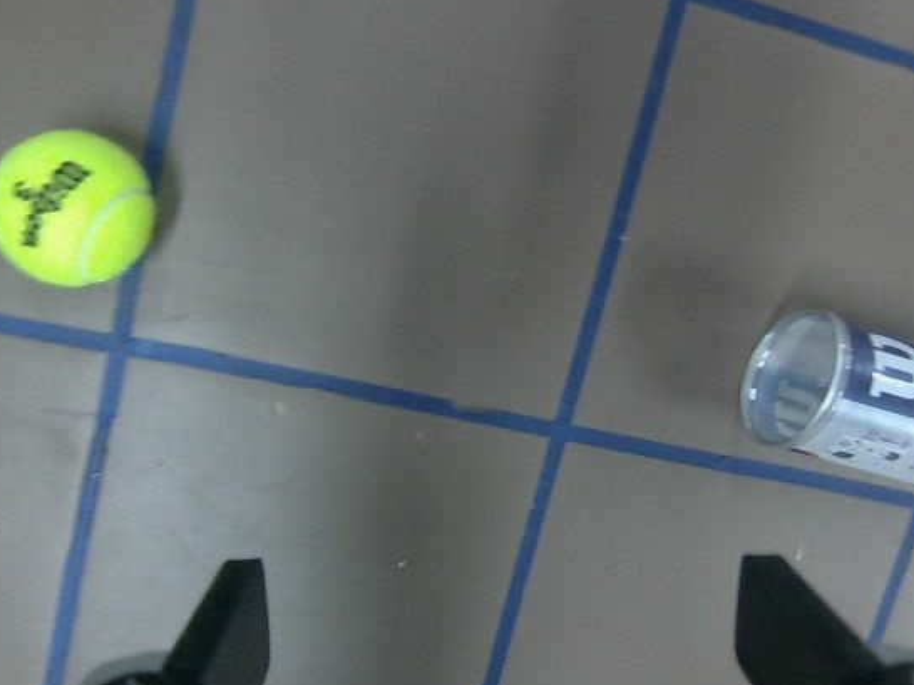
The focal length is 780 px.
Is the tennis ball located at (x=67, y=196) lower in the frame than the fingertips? no
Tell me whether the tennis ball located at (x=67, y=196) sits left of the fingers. yes
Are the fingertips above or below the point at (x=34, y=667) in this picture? above
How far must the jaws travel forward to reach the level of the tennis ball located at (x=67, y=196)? 17.8 cm
